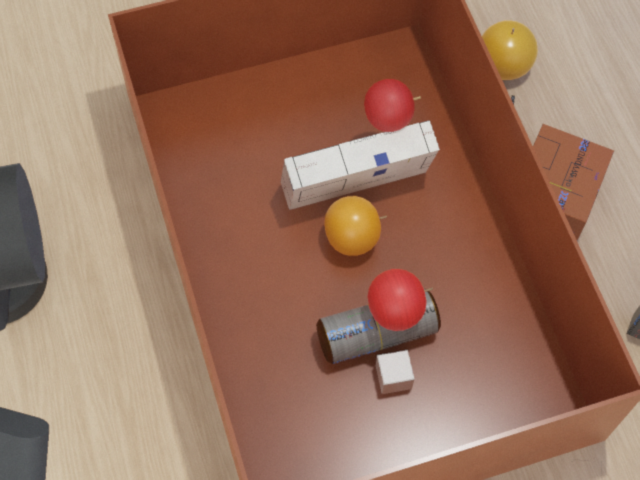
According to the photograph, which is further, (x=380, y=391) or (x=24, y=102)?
(x=24, y=102)

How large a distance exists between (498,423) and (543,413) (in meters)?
0.053

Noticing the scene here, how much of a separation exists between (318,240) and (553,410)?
33.8 cm

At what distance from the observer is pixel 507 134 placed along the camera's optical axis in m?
1.273

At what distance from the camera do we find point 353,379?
1272mm

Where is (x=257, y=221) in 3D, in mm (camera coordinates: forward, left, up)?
(1359, 76, 22)

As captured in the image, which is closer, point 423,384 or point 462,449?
point 462,449

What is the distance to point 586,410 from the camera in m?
1.086

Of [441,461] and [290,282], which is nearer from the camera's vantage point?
[441,461]

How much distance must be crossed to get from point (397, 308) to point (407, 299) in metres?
0.014

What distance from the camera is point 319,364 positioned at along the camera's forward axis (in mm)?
1280

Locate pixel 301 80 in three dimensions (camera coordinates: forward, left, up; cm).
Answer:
(145.0, 2.4, 20.6)

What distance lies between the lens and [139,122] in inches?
48.16

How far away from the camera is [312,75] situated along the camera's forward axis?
1.454m

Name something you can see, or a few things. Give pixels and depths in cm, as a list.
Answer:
- can [368, 333]: 124.4 cm
- box [358, 164]: 129.4 cm

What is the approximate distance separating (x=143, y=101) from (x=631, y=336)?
0.667 meters

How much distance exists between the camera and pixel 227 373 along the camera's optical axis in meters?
1.273

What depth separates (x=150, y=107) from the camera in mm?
1429
